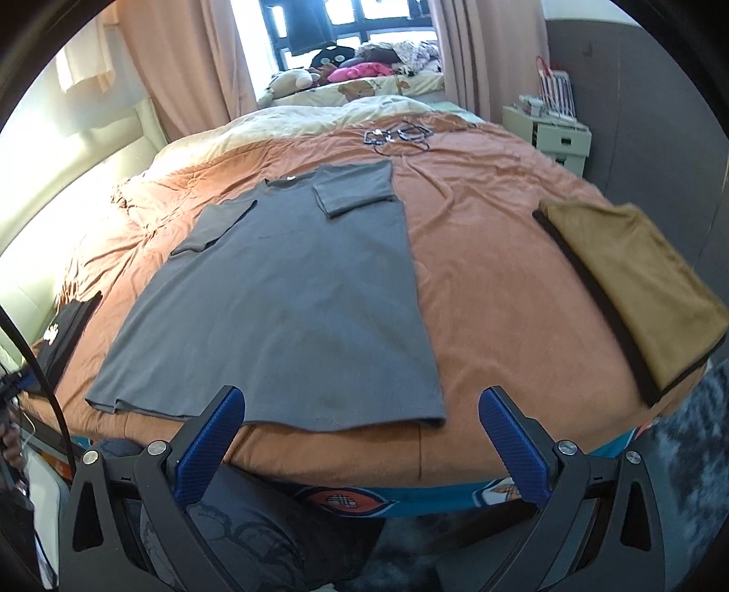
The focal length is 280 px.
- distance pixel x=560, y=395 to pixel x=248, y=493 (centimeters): 33.1
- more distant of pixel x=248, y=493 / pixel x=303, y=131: pixel x=303, y=131
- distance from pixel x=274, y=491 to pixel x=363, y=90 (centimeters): 182.3
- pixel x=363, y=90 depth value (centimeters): 132.4
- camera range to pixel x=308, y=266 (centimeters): 42.5
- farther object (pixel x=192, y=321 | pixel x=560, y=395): pixel x=192, y=321
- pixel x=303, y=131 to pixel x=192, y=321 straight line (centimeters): 94.5
